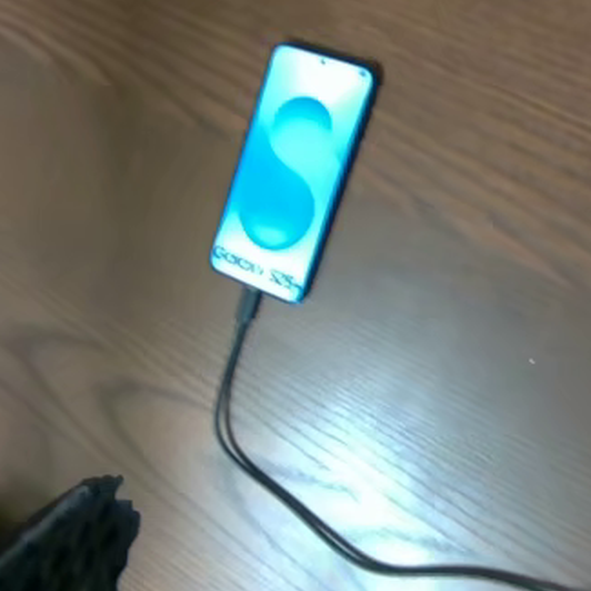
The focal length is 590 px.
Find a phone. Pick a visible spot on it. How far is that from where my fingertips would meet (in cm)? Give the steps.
Where the fingertips would meet: at (369, 510), depth: about 9.5 cm
Phone: at (317, 90), depth: about 36.8 cm
Forward = object depth - fingertip depth = 36.8 - 9.5 = 27.3 cm
Right of the fingertips: about -3.3 cm
Down from the fingertips: about -16.2 cm
Straight-line distance = sqrt(forward^2 + right^2 + down^2) = sqrt(27.3^2 + (-3.3)^2 + (-16.2)^2) = 31.9 cm
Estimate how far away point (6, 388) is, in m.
0.48
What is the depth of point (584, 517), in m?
0.35
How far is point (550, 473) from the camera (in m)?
0.35
